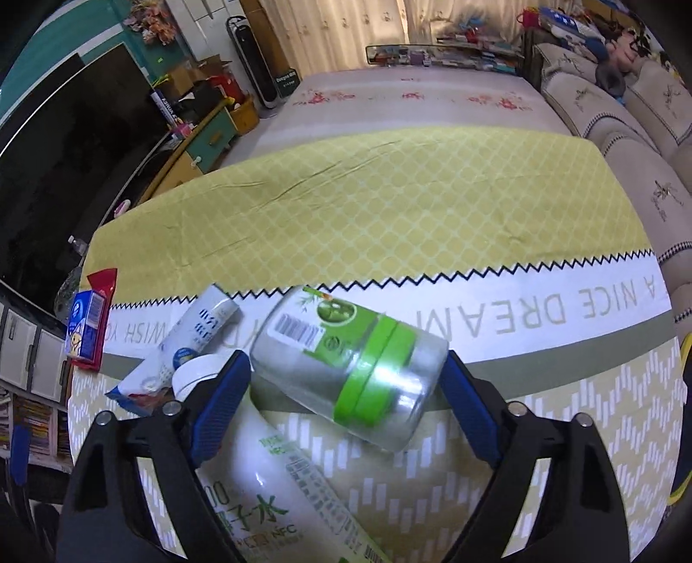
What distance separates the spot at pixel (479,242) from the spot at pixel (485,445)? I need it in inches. 4.5 inches
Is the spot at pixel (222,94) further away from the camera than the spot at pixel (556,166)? yes
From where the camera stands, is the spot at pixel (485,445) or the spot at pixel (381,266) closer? the spot at pixel (485,445)
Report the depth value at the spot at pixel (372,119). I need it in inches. 44.7 inches
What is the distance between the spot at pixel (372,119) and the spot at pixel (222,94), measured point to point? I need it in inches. 48.4 inches
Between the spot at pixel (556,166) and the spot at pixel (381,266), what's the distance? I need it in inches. 6.4 inches
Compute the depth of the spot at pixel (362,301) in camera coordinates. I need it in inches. 5.7 inches
